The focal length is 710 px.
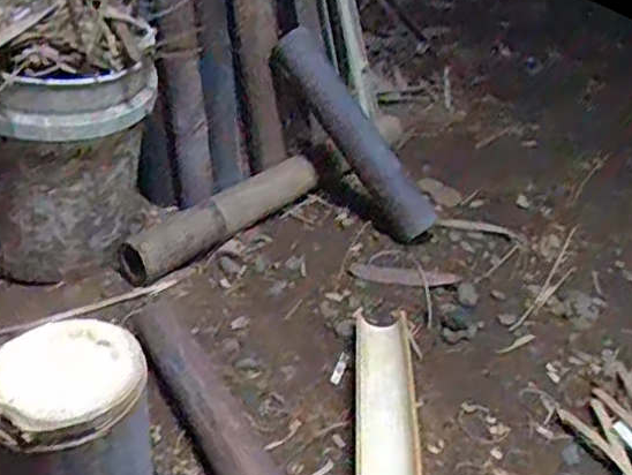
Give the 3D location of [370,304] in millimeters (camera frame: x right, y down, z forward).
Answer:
(84, 103, 1092)

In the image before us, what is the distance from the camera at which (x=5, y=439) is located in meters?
0.300

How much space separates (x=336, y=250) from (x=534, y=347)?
0.365 meters

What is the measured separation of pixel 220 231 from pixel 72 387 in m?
0.851

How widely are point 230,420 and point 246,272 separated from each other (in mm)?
369

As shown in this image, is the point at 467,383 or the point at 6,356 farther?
the point at 467,383

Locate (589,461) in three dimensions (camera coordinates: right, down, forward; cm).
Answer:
(34.0, 27.8, 89.2)

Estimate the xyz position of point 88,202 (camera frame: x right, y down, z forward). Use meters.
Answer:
(-0.334, -0.052, 1.043)

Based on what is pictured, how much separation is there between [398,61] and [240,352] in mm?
1182

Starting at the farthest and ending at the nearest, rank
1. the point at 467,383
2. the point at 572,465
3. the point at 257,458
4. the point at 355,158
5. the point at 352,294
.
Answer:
the point at 355,158 → the point at 352,294 → the point at 467,383 → the point at 572,465 → the point at 257,458

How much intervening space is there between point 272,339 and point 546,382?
39.5cm

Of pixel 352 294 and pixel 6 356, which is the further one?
pixel 352 294

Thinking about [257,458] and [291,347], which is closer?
[257,458]

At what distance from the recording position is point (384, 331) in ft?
3.358

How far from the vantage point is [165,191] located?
126.9cm

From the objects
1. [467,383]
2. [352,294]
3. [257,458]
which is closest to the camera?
[257,458]

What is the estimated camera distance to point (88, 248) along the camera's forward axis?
3.588ft

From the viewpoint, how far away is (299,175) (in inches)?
51.80

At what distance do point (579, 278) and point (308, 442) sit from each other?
1.802 ft

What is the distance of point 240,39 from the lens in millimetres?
1257

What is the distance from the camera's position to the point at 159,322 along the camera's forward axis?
97.8cm

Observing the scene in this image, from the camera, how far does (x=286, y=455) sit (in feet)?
2.919

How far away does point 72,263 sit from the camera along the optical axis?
1093mm
